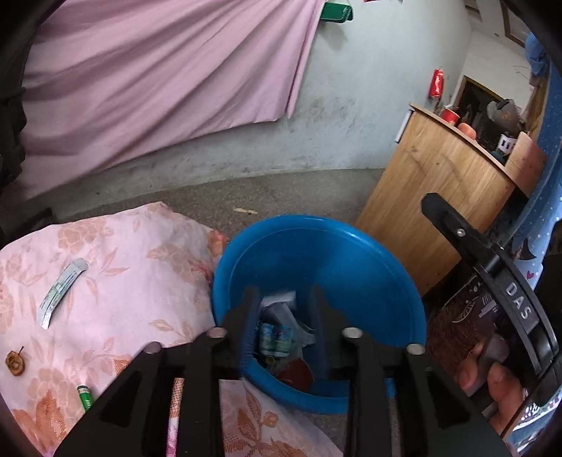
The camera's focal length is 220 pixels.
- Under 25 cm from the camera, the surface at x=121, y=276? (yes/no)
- yes
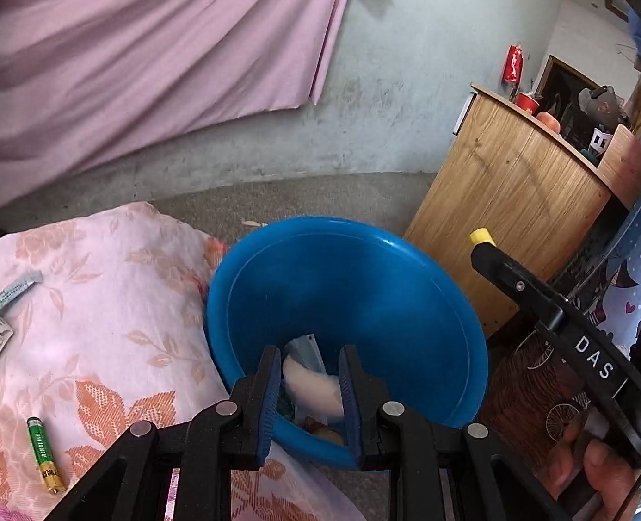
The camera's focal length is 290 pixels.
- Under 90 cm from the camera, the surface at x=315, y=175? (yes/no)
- no
